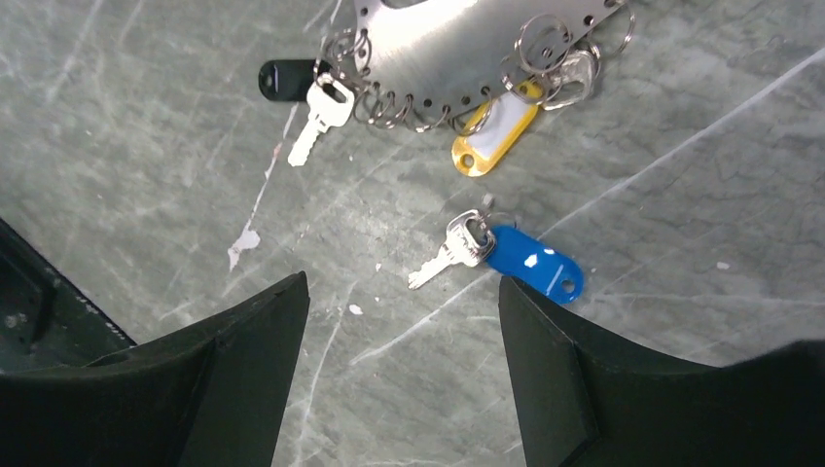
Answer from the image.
Does the black-tagged key at (284, 75) surpass 0.04 m in width? (yes/no)
no
What's the camera's distance to the yellow tag at (480, 150)?
0.192 m
